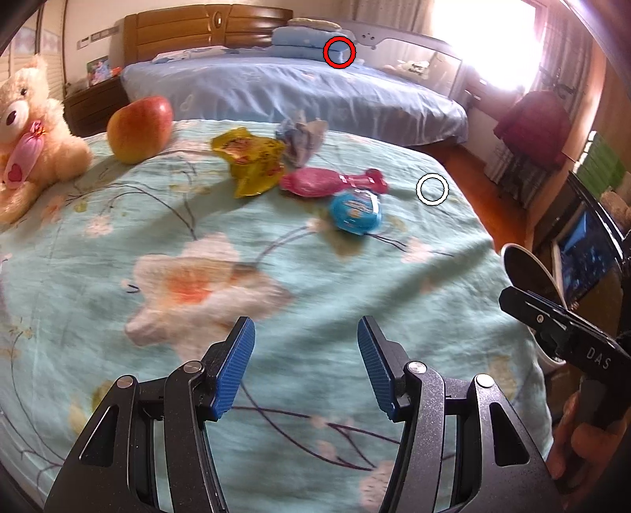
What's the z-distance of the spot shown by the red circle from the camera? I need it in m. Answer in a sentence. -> Measured from the camera, the spot shown by the red circle is 1.200 m away.
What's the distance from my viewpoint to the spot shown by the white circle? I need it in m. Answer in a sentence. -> Measured from the camera, the spot shown by the white circle is 0.263 m away.
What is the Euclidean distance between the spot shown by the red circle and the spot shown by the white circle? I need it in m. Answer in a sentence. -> Going straight from the spot shown by the red circle to the spot shown by the white circle covers 1.621 m.
